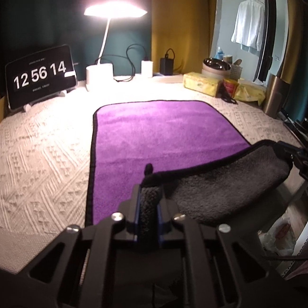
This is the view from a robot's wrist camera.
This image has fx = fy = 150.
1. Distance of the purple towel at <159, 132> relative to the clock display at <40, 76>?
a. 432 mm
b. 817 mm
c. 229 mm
a
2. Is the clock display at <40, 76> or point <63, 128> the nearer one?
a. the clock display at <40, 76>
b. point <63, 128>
b
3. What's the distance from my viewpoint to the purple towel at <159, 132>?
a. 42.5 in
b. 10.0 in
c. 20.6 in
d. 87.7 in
b
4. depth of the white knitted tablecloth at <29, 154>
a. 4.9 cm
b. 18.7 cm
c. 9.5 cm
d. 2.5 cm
b
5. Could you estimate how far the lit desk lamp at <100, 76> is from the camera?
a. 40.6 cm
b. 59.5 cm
a
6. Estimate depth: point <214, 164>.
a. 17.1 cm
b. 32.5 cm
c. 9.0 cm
a
